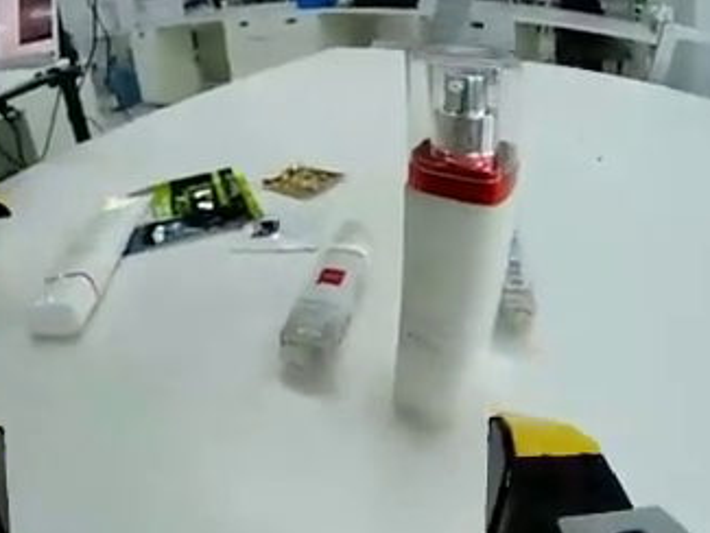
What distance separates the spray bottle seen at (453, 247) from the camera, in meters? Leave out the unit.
0.163
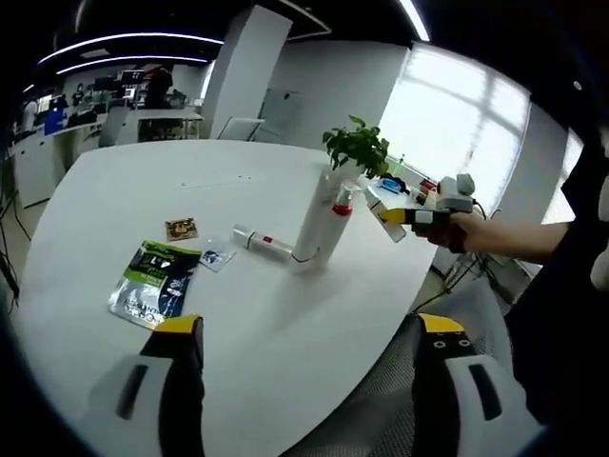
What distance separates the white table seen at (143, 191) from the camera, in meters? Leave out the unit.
0.387
